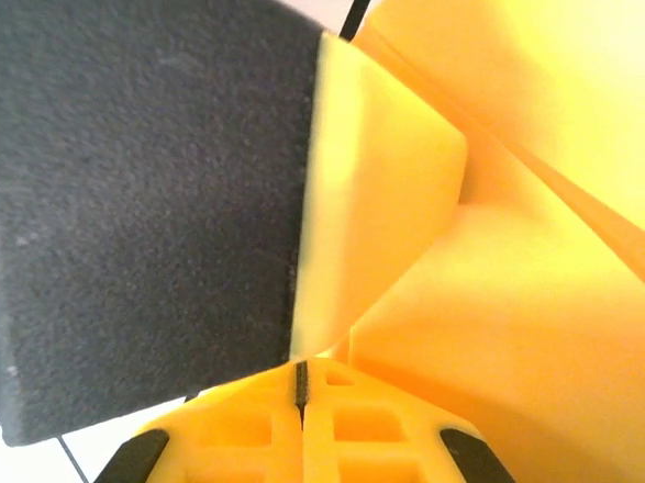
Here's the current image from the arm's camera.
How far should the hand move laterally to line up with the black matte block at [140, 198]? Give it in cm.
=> 1.6 cm to the left.
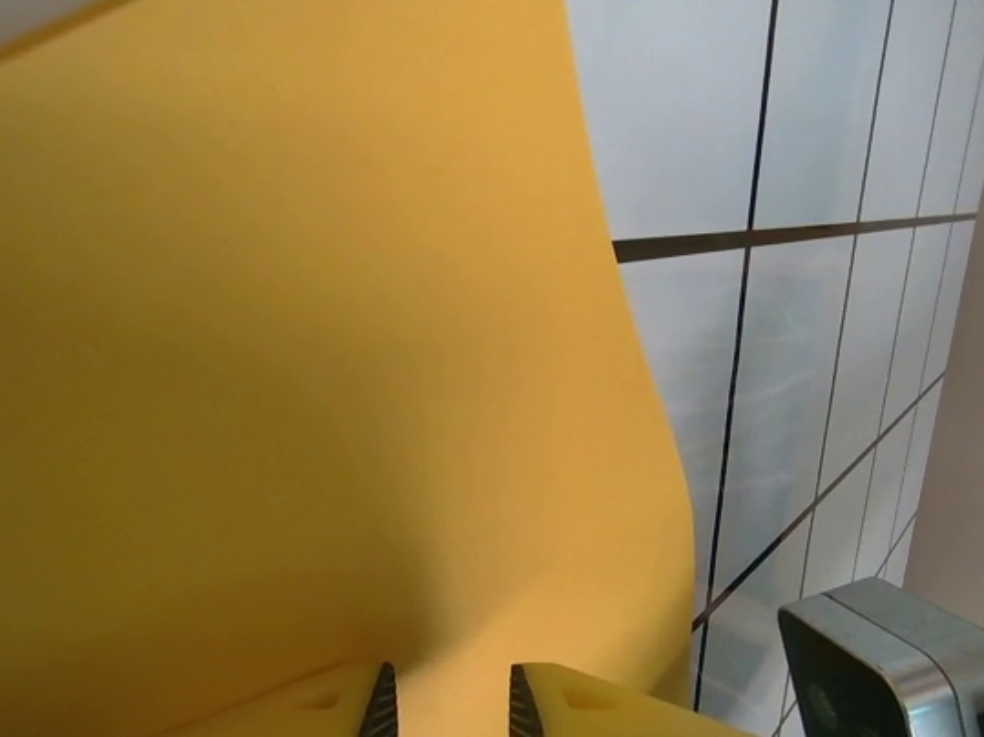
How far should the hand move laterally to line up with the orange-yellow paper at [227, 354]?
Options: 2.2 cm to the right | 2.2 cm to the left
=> 2.2 cm to the left
